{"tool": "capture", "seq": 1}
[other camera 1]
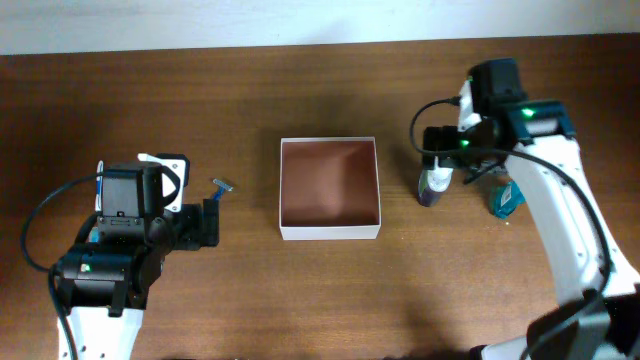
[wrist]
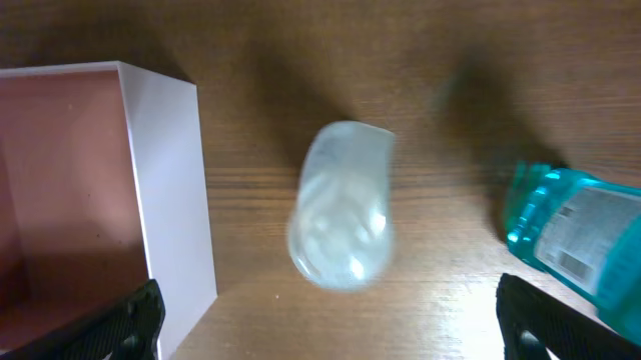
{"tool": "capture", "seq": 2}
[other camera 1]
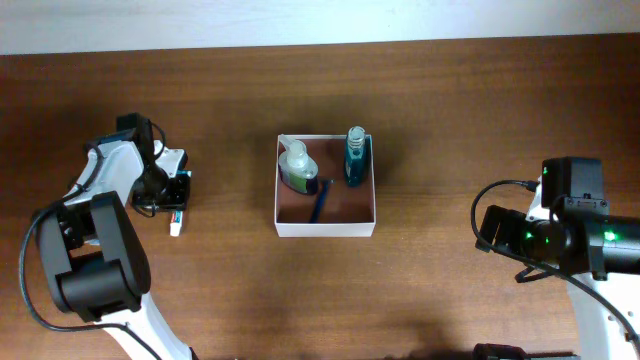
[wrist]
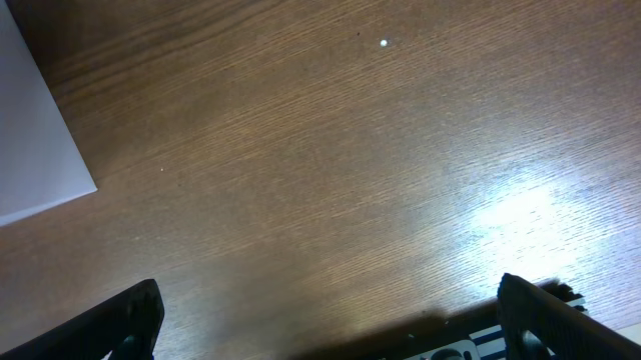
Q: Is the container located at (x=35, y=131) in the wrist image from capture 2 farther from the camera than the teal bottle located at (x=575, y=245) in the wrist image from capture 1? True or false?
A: true
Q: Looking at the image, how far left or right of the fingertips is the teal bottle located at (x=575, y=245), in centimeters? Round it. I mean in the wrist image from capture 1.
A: right by 15cm
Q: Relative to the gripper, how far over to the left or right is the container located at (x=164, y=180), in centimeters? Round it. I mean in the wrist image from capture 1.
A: left by 10cm
